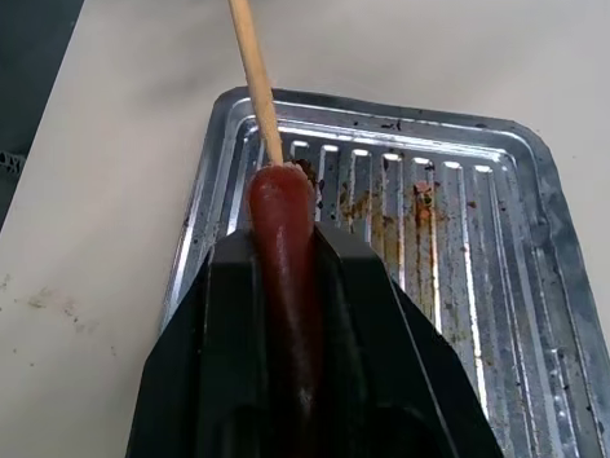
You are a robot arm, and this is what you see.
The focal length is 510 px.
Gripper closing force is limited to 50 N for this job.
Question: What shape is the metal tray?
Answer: Rectangular with rounded corners

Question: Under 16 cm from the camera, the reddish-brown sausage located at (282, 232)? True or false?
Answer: True

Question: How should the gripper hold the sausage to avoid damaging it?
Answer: Gently, without squeezing hard

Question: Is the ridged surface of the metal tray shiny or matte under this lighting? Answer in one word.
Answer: Shiny

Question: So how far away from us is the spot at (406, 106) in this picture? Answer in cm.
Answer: About 22.6 cm

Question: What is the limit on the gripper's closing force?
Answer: 50 N

